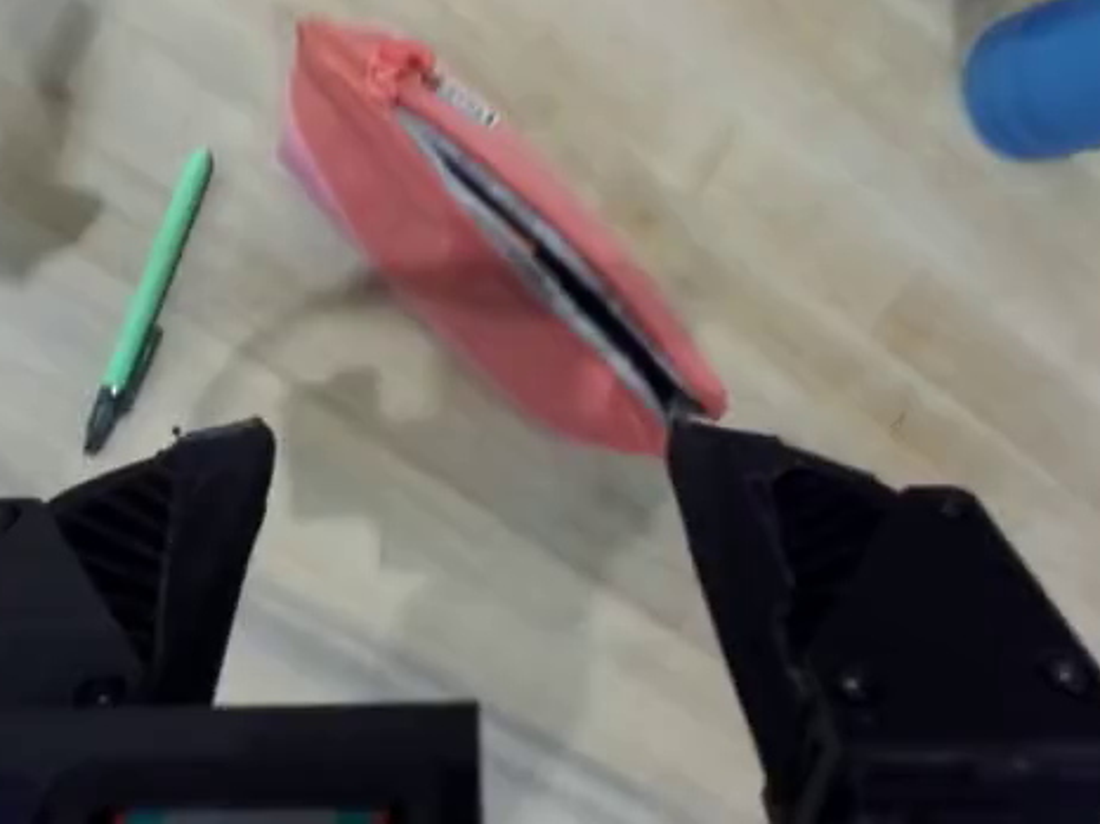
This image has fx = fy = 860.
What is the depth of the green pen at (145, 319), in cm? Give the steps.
True size: about 14.1 cm
Edge pixels: (98, 449), (207, 150)
Size in the image = sqrt((207 - 98)^2 + (449 - 150)^2) = 318 px
Depth = focal length * true size / size in the image = 860 * 14.1 / 318 = 38.1 cm
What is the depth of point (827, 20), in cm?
41.7
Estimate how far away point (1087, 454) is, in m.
0.464
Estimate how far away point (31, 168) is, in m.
0.372
